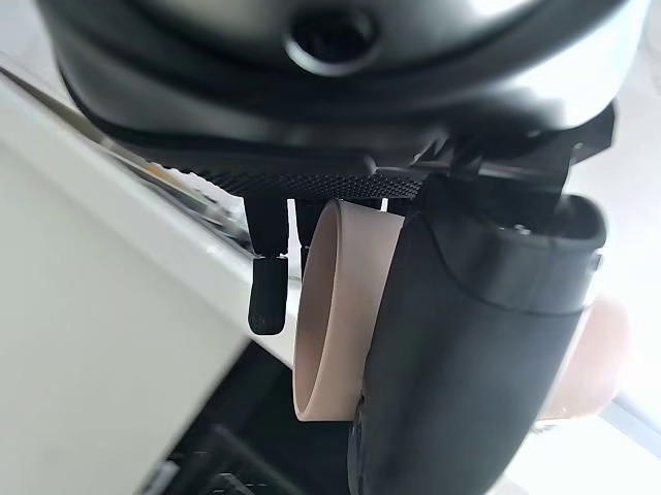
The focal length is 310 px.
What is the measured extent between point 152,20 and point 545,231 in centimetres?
6.8

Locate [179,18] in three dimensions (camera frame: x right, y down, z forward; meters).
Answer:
(-0.021, -0.031, 0.040)

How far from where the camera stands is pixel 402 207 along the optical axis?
0.13m

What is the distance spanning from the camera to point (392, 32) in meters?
0.04

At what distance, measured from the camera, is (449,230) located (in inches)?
2.40

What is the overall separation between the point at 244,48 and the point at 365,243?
63 millimetres

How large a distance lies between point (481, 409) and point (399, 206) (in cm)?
8.3

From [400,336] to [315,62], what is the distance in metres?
0.06

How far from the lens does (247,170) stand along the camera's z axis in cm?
6.4

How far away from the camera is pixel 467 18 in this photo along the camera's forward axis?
0.04 metres

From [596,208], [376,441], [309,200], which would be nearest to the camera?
[596,208]

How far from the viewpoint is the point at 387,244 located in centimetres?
10.0

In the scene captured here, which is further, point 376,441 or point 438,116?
point 376,441

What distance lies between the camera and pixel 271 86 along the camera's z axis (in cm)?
4.7

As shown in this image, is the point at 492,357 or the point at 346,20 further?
the point at 492,357

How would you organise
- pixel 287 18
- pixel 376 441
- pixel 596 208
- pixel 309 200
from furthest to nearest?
pixel 309 200
pixel 376 441
pixel 596 208
pixel 287 18

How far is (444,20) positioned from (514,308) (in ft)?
0.16

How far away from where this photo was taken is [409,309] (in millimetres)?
71

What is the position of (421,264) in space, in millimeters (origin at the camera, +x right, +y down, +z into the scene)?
(17, 1, 67)

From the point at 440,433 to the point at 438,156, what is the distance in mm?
63

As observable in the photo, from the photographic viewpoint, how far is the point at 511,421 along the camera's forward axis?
70 mm

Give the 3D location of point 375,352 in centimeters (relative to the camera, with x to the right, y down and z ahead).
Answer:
(0.8, 2.5, 8.2)

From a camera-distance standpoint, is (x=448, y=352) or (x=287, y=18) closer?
(x=287, y=18)
